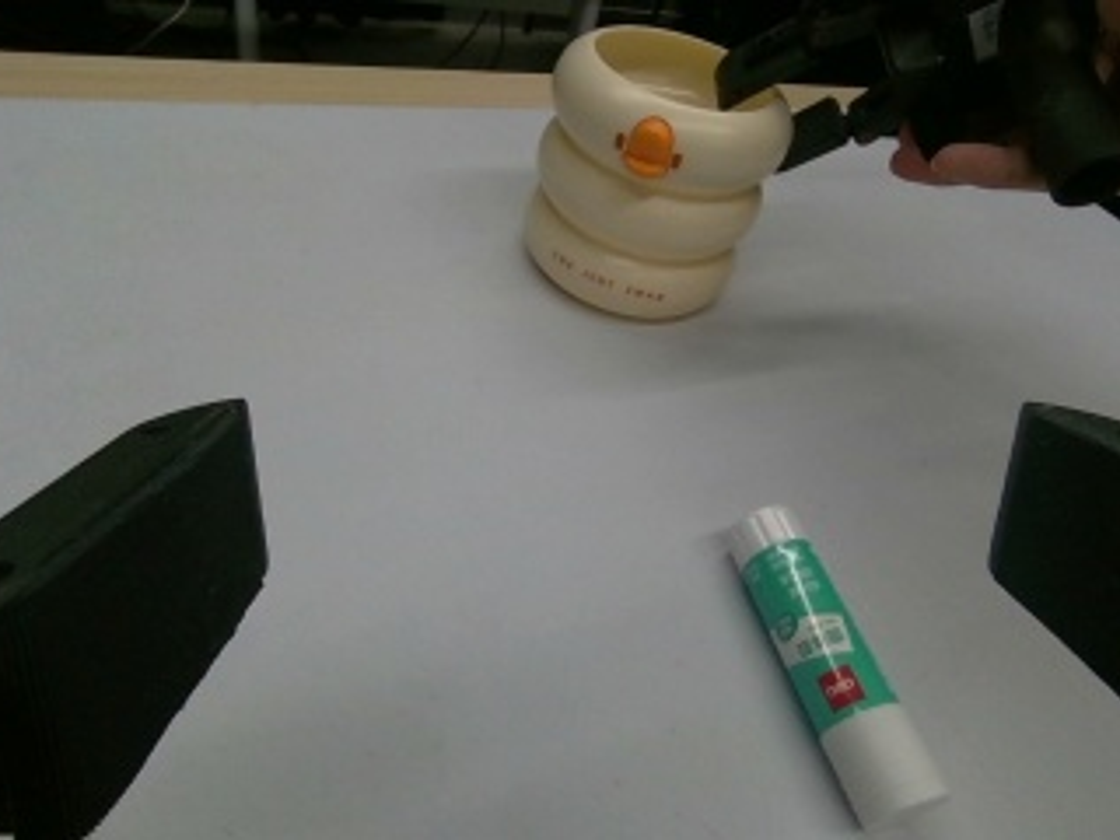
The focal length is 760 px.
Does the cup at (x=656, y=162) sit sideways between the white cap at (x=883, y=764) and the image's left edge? yes
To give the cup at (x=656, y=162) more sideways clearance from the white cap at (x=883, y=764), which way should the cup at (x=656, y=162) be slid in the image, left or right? left
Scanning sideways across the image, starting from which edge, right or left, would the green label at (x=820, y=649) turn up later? left
